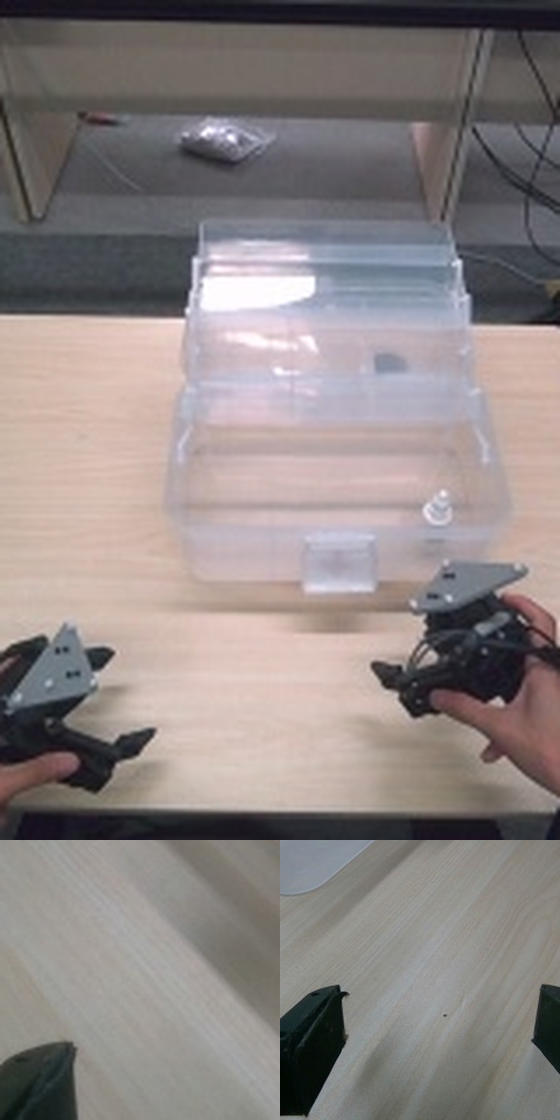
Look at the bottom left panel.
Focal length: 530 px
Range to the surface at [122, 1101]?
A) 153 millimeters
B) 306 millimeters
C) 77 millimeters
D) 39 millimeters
A

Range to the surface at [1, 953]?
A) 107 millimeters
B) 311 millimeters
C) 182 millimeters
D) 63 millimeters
C

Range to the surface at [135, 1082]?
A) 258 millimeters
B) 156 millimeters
B

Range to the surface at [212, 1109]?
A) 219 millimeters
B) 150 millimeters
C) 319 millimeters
B

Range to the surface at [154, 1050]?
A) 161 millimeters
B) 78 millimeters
A

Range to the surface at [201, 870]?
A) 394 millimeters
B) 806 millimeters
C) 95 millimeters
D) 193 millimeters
D

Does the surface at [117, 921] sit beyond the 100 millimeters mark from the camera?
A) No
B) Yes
B

